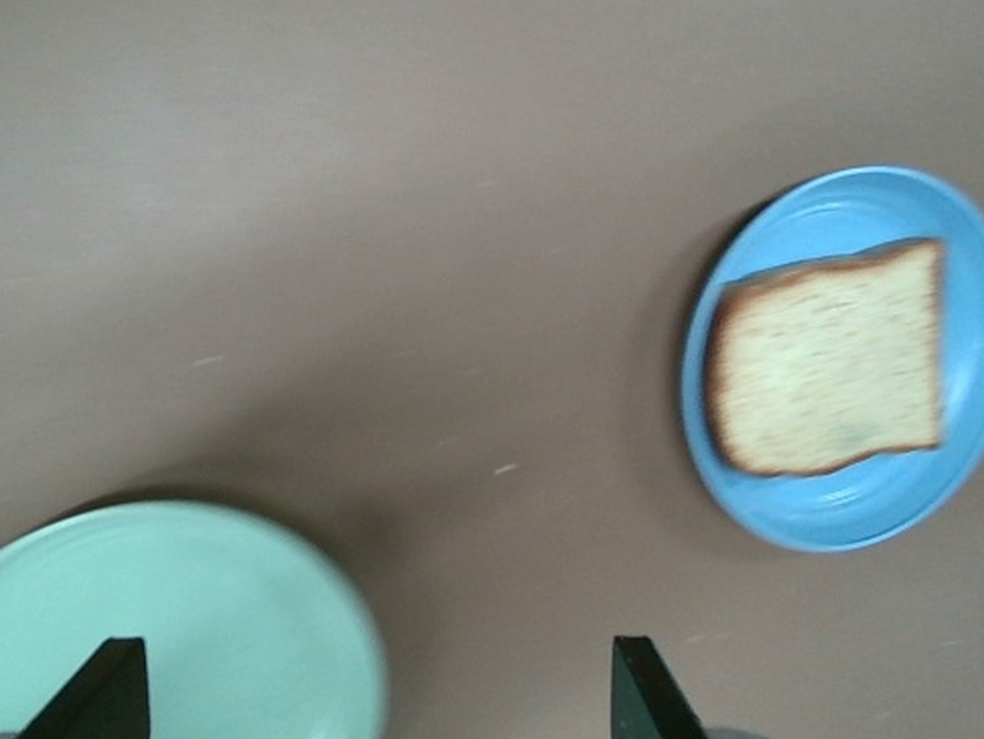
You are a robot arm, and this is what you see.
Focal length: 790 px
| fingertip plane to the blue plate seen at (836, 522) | 10 in |
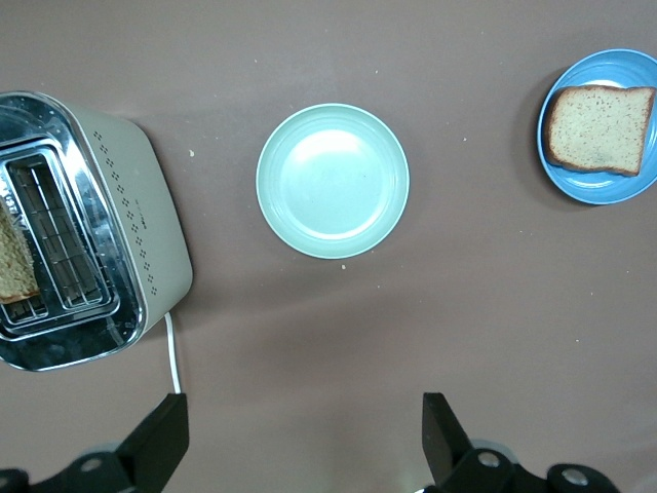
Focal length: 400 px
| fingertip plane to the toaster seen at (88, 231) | 8 in |
